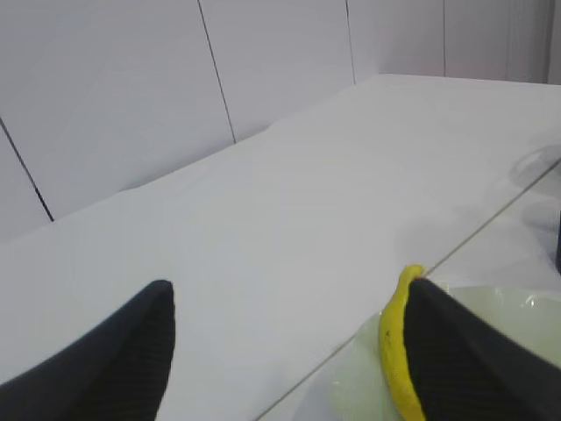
Input: Between point (104, 296) and point (337, 317), which is at greater depth?
a: point (104, 296) b: point (337, 317)
Output: a
Input: Find the depth of point (306, 120).
a: 62 cm b: 103 cm c: 37 cm d: 170 cm
Output: b
Input: Of point (457, 26) and point (350, 50), which sits deeper in the scene?
a: point (350, 50) b: point (457, 26)
Output: b
Input: Tell me if point (305, 238) is beyond 120 cm from the camera.
a: No b: Yes
Output: a
